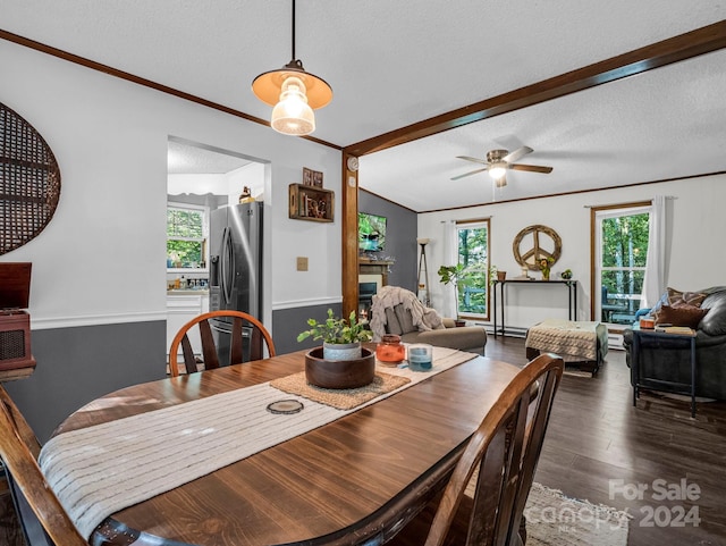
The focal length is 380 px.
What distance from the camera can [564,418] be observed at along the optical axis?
2.94 m

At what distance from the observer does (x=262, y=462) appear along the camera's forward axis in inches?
32.5

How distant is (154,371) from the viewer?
2.52m

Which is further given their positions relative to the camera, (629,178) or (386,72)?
(629,178)

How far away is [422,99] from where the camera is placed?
2.84m

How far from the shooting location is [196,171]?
16.1 feet

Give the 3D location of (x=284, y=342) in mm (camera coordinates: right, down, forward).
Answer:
(-692, 607, 3322)

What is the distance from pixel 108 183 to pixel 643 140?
510cm

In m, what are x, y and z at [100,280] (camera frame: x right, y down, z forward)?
(-1.60, 0.05, 2.31)

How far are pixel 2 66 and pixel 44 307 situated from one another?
130cm

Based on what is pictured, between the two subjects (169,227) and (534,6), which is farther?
(169,227)

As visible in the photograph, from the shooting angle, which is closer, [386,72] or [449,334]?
[386,72]

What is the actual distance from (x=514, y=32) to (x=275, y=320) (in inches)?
103

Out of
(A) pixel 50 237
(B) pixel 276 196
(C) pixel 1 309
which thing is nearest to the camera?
(C) pixel 1 309

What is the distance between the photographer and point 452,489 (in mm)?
629

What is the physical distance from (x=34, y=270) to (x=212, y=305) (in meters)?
1.94

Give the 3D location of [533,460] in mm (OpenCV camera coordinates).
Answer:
(400, 438, 887)

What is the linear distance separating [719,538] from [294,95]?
2.57m

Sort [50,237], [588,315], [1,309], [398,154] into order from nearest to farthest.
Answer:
[1,309]
[50,237]
[398,154]
[588,315]

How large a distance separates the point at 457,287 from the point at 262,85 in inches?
251

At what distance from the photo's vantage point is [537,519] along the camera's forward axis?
1.77 metres

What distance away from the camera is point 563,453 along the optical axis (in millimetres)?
2383

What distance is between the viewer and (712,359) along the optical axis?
3.18m
